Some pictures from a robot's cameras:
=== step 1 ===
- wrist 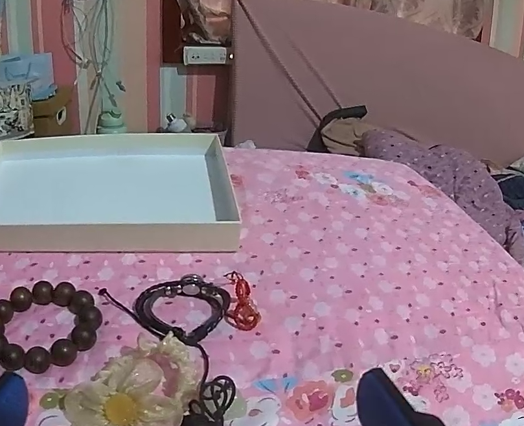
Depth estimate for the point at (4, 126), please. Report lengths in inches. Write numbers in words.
Thirty-three inches.
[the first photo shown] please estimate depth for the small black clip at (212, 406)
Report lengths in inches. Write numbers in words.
Eight inches.
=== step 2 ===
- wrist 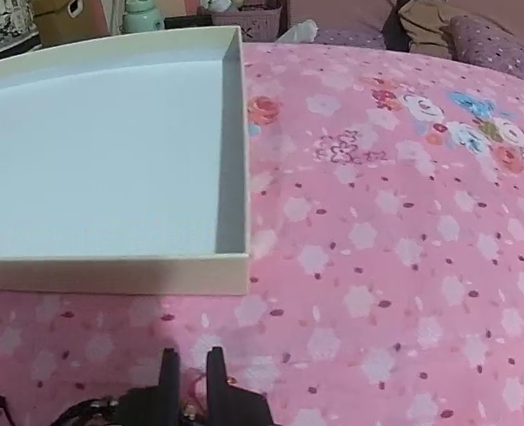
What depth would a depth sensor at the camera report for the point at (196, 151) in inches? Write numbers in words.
Ten inches.
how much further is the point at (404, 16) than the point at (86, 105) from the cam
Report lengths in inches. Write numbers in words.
Twenty-four inches.
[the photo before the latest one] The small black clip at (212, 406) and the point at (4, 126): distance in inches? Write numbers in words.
Thirty-seven inches.
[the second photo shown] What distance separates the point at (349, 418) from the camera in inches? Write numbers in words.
Six inches.
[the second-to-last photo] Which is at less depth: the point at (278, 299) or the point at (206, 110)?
The point at (278, 299).
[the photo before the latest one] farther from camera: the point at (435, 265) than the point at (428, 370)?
Yes.
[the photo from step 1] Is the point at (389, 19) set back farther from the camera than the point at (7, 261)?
Yes.
